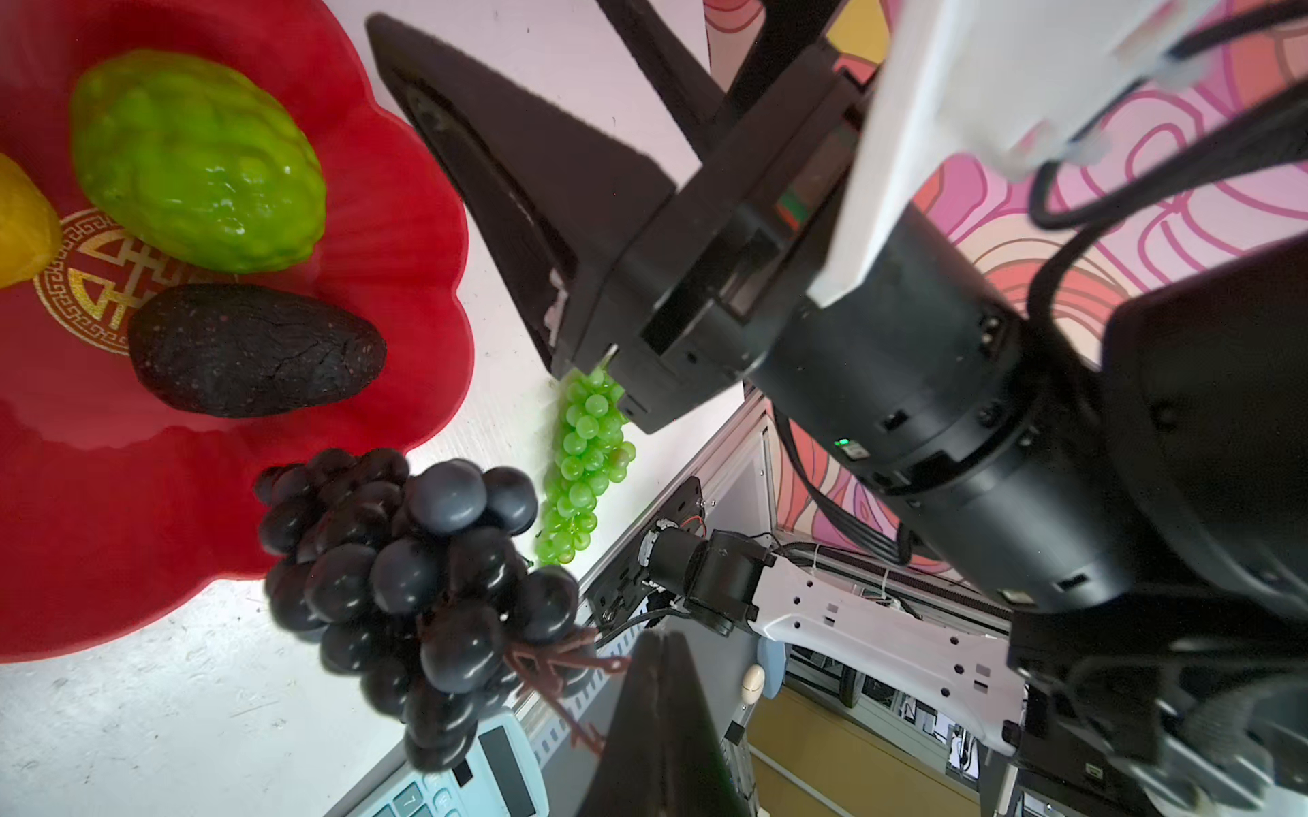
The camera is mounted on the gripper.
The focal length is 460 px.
Query: Can you estimate how wide the dark avocado at pixel (254, 349) actually is?
a) 2.1 inches
b) 1.4 inches
c) 3.2 inches
Result: a)
Query: the dark avocado at pixel (254, 349) vs the bumpy lime-green ball at pixel (198, 158), which is further away
a) the bumpy lime-green ball
b) the dark avocado
Result: b)
Query: Tell me how far it is between the bumpy lime-green ball at pixel (198, 158) and the dark avocado at pixel (254, 349).
a) 2.6 inches
b) 7.1 inches
c) 4.3 inches
d) 11.9 inches
Result: a)
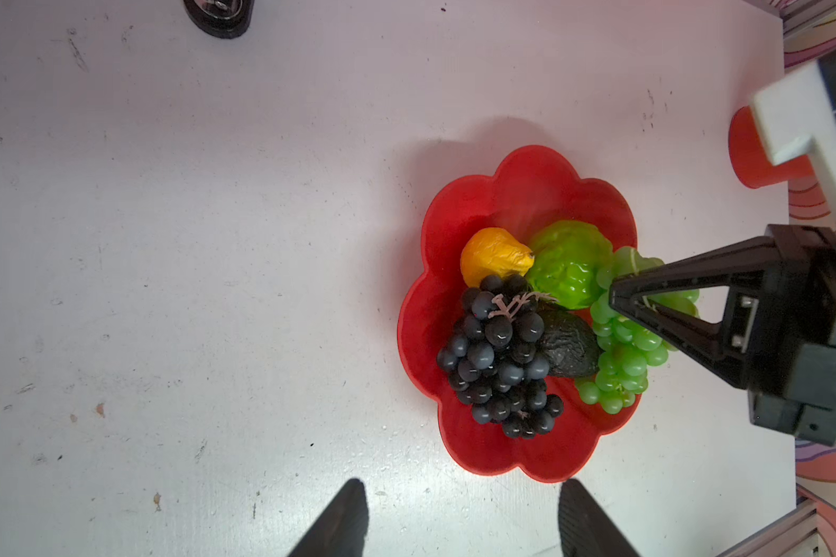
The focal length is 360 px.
Query: Can you estimate how wide the yellow fruit at pixel (492, 254) actually is?
a) 2.1 inches
b) 4.2 inches
c) 2.9 inches
Result: a)
Query: Tell me how far it is between the bumpy green ball at pixel (569, 264) and the yellow fruit at pixel (492, 254).
a) 2.5 inches
b) 5.5 inches
Result: a)
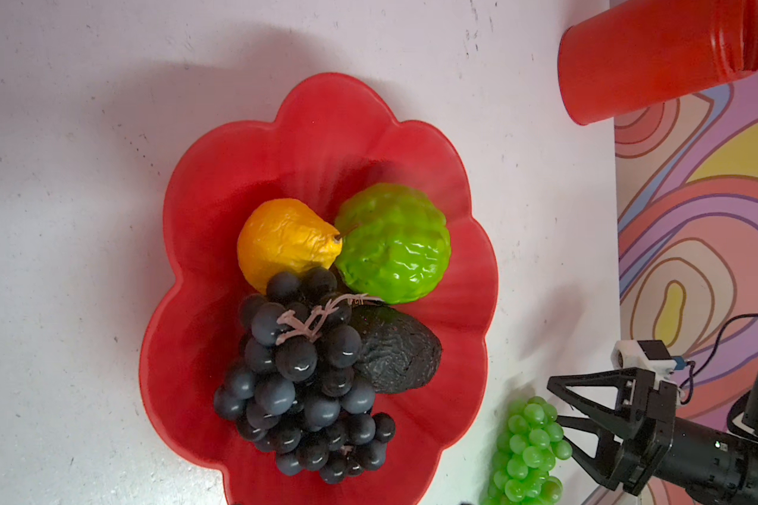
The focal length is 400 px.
Query: Can you estimate how wide the small yellow fruit at pixel (287, 242) actually is?
a) 2.0 inches
b) 4.4 inches
Result: a)
Query: Tell me how far it is between the bumpy lime-green ball at pixel (394, 242) and the small yellow fruit at pixel (287, 242).
a) 2.5 inches
b) 0.7 inches
c) 4.9 inches
d) 1.3 inches
Result: a)
